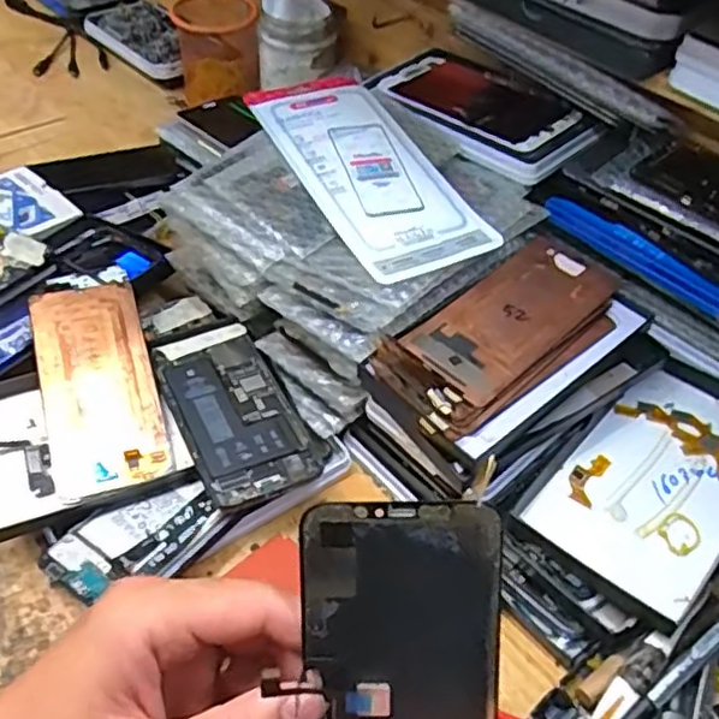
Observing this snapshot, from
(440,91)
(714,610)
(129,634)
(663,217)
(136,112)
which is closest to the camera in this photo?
(129,634)

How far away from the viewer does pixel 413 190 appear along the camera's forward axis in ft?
1.60

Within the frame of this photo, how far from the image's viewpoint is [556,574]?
0.41 m

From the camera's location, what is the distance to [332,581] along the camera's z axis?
0.806 ft

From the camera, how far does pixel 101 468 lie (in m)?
0.45

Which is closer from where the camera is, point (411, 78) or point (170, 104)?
point (411, 78)

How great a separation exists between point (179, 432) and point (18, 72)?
1.943ft

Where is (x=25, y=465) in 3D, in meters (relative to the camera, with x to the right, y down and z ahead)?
(-0.202, 0.064, 0.444)

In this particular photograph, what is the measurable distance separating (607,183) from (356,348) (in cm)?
19.8

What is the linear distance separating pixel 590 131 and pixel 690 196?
101 millimetres

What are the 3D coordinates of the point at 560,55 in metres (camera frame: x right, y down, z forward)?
(0.132, -0.199, 0.480)

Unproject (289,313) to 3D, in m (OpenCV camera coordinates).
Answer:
(-0.045, -0.030, 0.468)

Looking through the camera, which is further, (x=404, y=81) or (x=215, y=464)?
(x=404, y=81)

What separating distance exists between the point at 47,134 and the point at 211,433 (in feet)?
1.48

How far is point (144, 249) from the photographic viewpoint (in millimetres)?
594

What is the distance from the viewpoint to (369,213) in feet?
1.55

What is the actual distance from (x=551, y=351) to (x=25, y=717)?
1.100ft

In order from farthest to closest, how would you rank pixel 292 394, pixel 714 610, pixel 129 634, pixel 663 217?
1. pixel 292 394
2. pixel 663 217
3. pixel 714 610
4. pixel 129 634

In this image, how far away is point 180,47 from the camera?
815 mm

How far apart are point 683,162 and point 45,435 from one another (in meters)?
0.45

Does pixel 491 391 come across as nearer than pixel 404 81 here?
Yes

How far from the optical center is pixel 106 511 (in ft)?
1.43

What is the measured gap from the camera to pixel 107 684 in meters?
0.23
